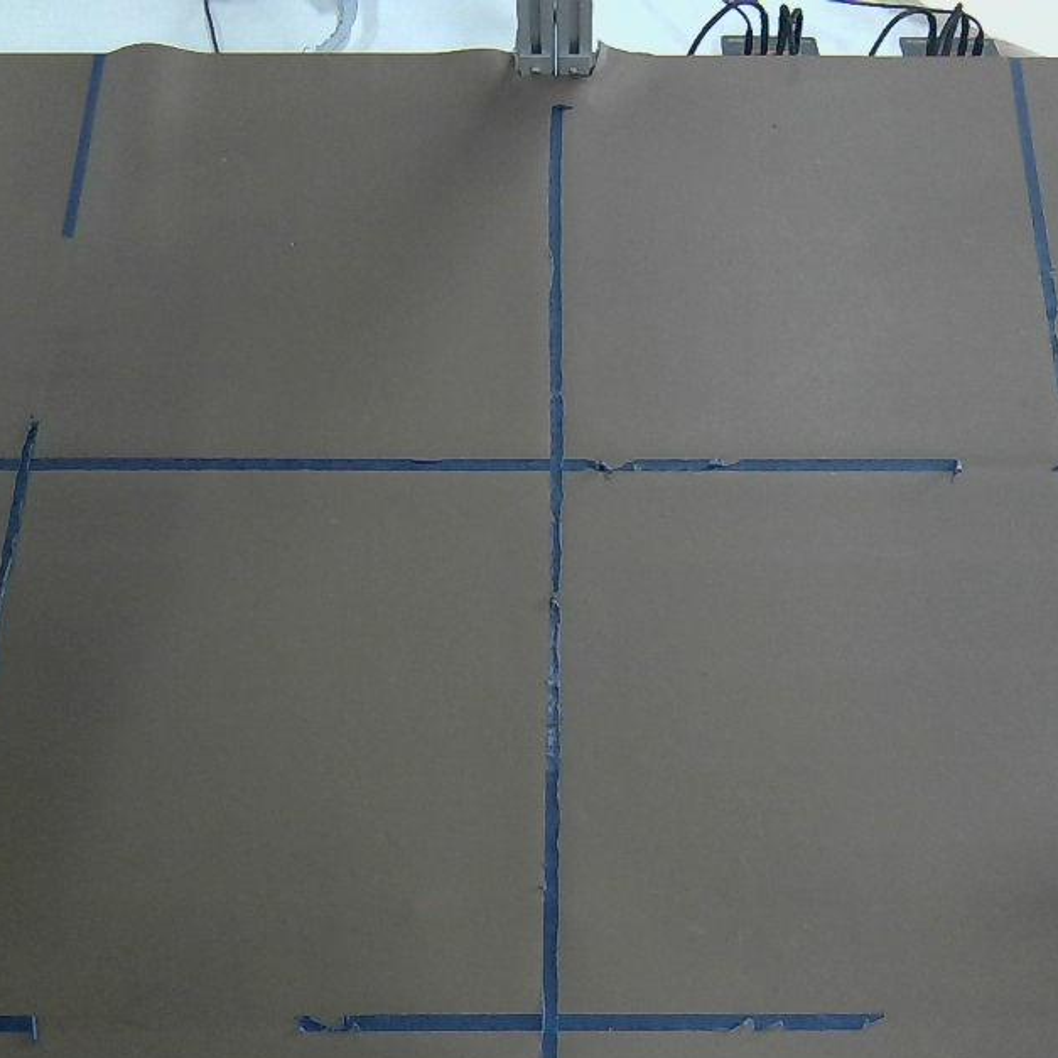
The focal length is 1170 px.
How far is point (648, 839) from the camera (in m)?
0.798
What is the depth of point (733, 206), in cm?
98.5
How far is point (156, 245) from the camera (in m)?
0.967
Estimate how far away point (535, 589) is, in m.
0.862
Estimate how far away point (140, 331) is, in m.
0.936
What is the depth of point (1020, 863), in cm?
79.5
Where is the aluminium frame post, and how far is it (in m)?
(552, 37), 0.990 m
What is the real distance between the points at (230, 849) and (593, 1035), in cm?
27.3
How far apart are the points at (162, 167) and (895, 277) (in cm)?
62.1
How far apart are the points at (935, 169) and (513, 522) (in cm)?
48.3
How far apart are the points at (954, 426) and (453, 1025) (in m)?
0.577
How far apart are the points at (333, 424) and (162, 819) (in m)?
0.320
